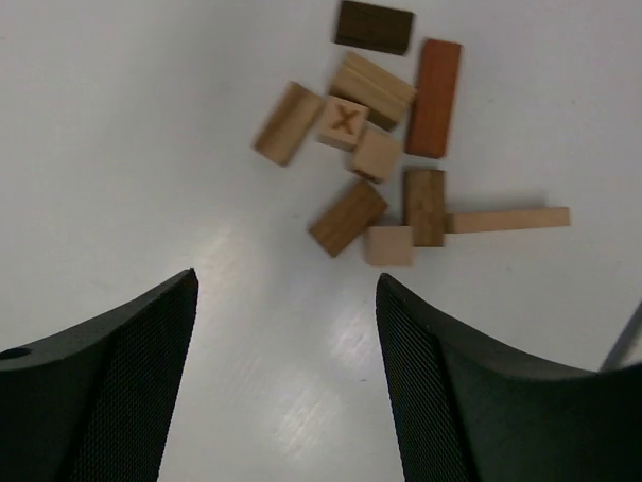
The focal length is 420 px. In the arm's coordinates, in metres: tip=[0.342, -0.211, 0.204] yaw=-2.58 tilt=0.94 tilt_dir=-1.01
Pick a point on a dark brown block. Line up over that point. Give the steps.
Dark brown block: at (374, 26)
Where the gripper would land: (297, 264)
Gap right in the image: about 0.061 m
Gap up in the image: about 0.193 m
Image right, in the arm's axes = (cos(yaw), sin(yaw)) = (cos(-2.58), sin(-2.58)) = (-0.846, -0.533)
Image up, in the arm's axes = (-sin(yaw), cos(yaw)) = (0.533, -0.846)
Move = gap right * image right + gap up * image up = 0.061 * (-0.846, -0.533) + 0.193 * (0.533, -0.846) = (0.051, -0.196) m
Target = tip + move = (0.342, -0.211) + (0.051, -0.196) = (0.393, -0.407) m
Length of the move = sqrt(0.051^2 + (-0.196)^2) = 0.203 m
Lined up to begin with (within 0.02 m)? 0.203 >= 0.02, so no
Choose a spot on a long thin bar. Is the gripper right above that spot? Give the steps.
Long thin bar: at (508, 220)
Where the gripper would land: (297, 264)
Gap right in the image: about 0.170 m
Gap up in the image: about 0.037 m
Image right, in the arm's axes = (cos(yaw), sin(yaw)) = (cos(-2.58), sin(-2.58)) = (-0.846, -0.533)
Image up, in the arm's axes = (-sin(yaw), cos(yaw)) = (0.533, -0.846)
Move = gap right * image right + gap up * image up = 0.170 * (-0.846, -0.533) + 0.037 * (0.533, -0.846) = (-0.124, -0.122) m
Target = tip + move = (0.342, -0.211) + (-0.124, -0.122) = (0.218, -0.333) m
Length of the move = sqrt((-0.124)^2 + (-0.122)^2) = 0.174 m
Lined up (within 0.02 m)? 0.174 >= 0.02, so no
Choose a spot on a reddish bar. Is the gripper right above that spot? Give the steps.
Reddish bar: at (434, 83)
Where the gripper would land: (297, 264)
Gap right in the image: about 0.110 m
Gap up in the image: about 0.147 m
Image right, in the arm's axes = (cos(yaw), sin(yaw)) = (cos(-2.58), sin(-2.58)) = (-0.846, -0.533)
Image up, in the arm's axes = (-sin(yaw), cos(yaw)) = (0.533, -0.846)
Move = gap right * image right + gap up * image up = 0.110 * (-0.846, -0.533) + 0.147 * (0.533, -0.846) = (-0.015, -0.183) m
Target = tip + move = (0.342, -0.211) + (-0.015, -0.183) = (0.327, -0.394) m
Length of the move = sqrt((-0.015)^2 + (-0.183)^2) = 0.184 m
Lined up (within 0.02 m)? 0.184 >= 0.02, so no
